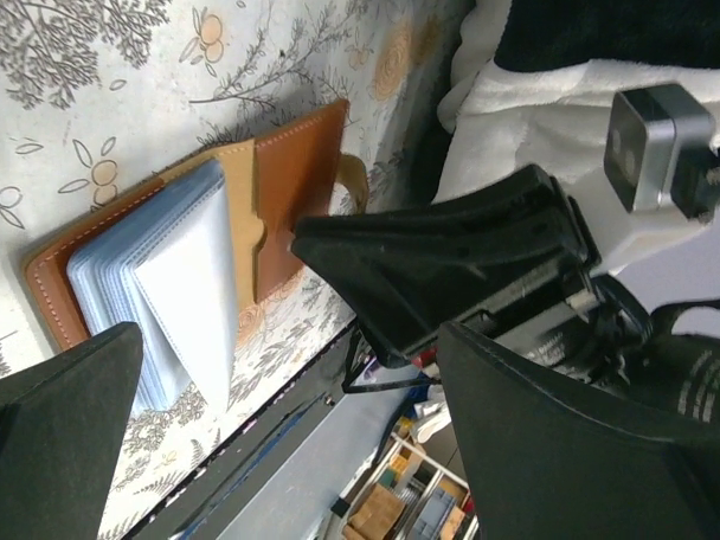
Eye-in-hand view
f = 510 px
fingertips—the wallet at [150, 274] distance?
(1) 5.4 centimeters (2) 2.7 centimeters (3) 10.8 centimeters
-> (1)
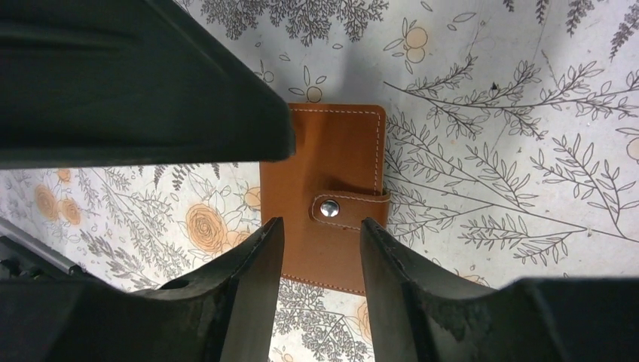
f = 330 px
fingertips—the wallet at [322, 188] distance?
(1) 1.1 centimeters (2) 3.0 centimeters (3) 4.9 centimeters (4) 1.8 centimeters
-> (2)
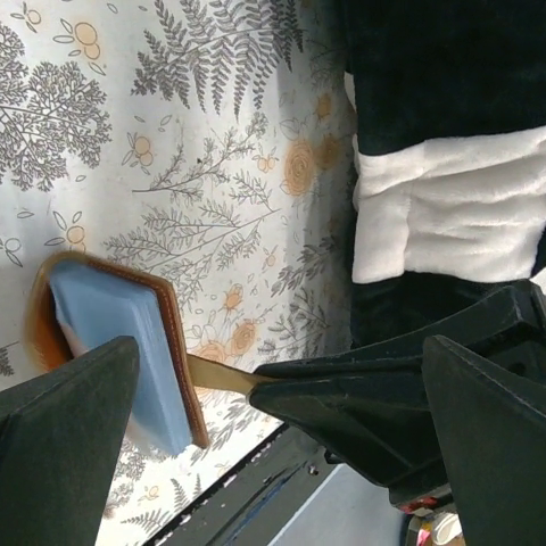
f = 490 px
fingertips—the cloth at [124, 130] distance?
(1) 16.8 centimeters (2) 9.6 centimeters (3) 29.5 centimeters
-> (1)
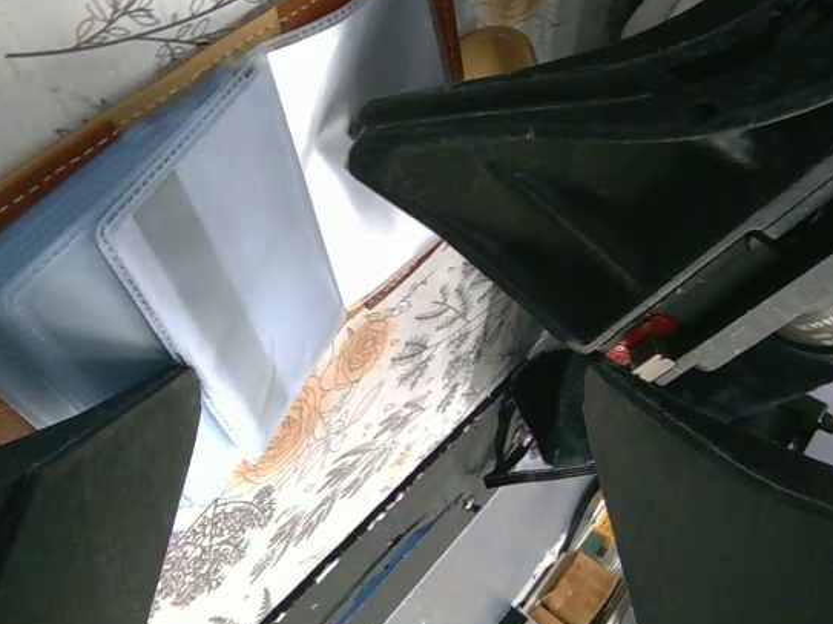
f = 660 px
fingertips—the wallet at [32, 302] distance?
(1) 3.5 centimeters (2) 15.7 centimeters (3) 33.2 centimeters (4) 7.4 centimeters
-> (4)
